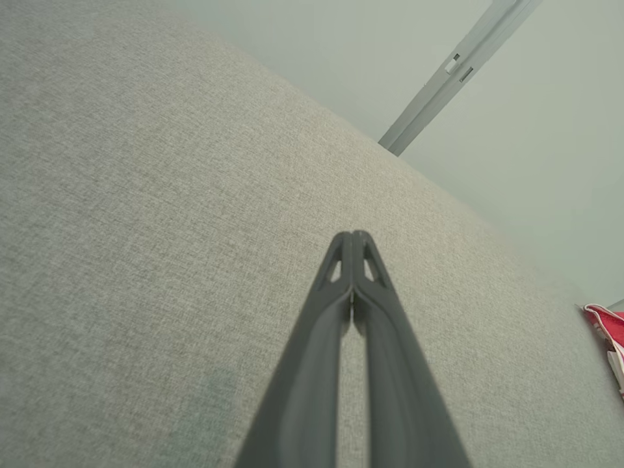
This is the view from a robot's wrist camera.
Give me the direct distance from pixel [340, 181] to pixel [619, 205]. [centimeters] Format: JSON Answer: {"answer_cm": 90.6}
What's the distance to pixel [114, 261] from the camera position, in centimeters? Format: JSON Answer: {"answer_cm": 15.8}
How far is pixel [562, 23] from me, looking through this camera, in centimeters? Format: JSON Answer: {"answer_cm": 53.5}
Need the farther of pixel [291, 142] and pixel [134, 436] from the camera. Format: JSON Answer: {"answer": "pixel [291, 142]"}
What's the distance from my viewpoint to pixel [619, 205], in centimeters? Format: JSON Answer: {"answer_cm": 73.9}
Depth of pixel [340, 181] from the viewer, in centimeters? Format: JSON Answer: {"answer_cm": 29.6}
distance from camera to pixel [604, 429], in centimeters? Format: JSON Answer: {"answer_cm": 28.5}
